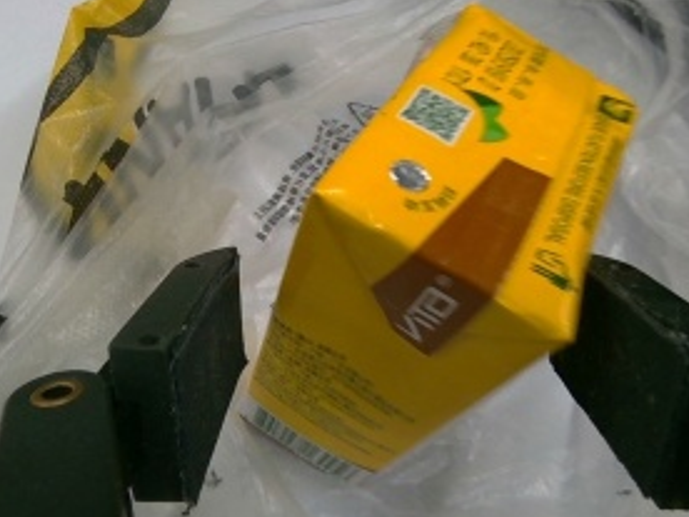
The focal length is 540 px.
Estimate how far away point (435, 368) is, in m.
0.09
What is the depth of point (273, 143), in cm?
21.5
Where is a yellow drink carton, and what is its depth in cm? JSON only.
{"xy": [428, 303], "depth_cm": 7.8}
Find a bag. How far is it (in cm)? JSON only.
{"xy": [220, 86], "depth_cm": 19.7}
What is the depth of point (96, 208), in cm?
14.6
